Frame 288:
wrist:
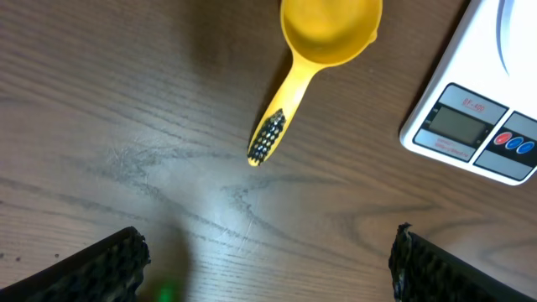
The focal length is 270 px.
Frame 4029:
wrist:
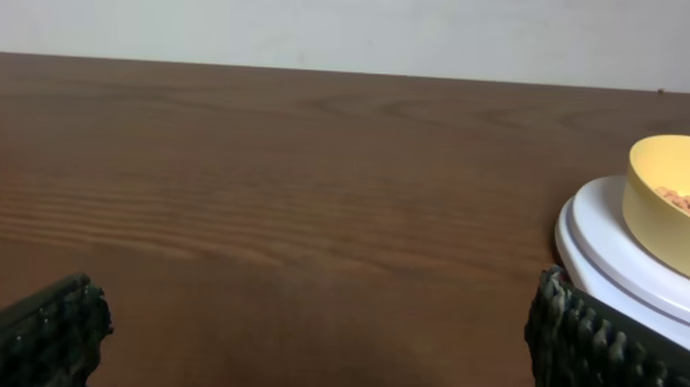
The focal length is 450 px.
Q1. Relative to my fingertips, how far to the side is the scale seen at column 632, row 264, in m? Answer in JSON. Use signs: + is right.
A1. {"right_m": 0.194}

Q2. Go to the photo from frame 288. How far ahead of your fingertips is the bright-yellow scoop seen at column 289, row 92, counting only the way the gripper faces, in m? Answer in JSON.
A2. {"estimate_m": 0.119}

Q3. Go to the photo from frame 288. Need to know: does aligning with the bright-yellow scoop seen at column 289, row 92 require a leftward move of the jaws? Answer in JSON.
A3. {"estimate": false}

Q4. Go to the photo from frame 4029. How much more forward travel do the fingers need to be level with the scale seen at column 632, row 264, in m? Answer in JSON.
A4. {"estimate_m": 0.149}

